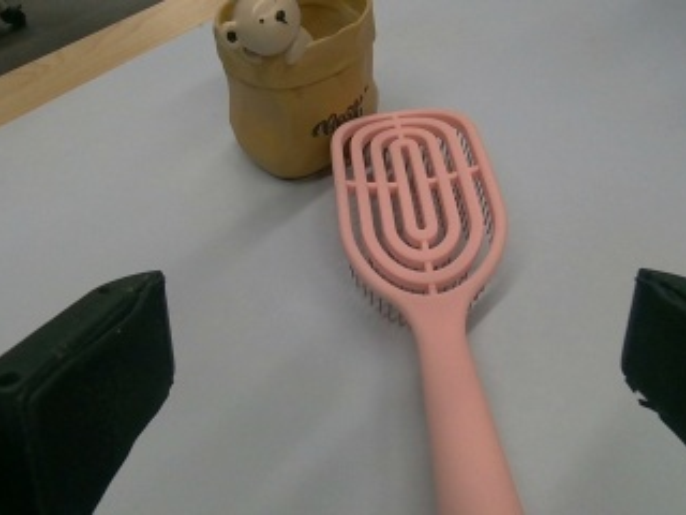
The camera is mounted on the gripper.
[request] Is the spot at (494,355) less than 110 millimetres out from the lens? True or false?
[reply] false
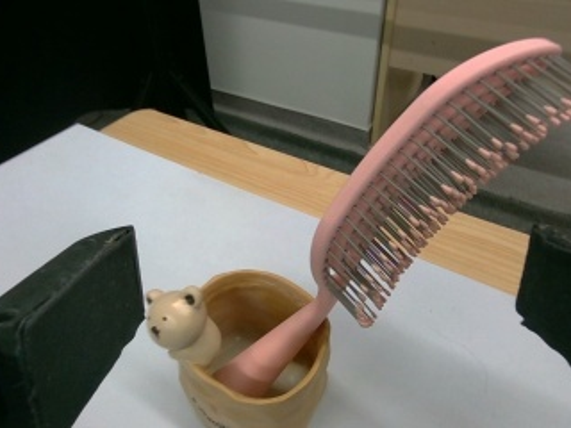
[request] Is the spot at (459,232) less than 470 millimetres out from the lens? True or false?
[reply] true
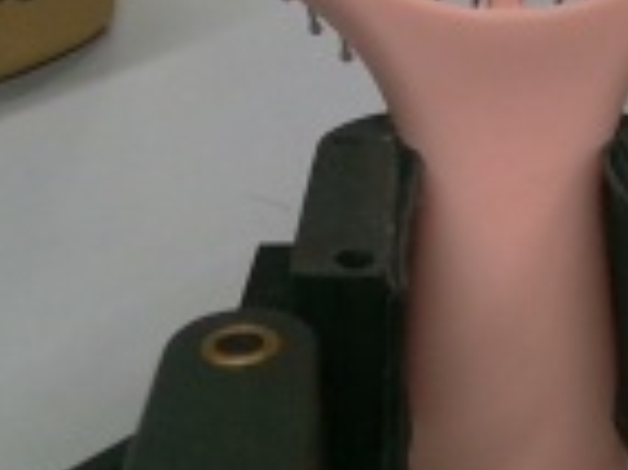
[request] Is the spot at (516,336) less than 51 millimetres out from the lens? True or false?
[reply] false
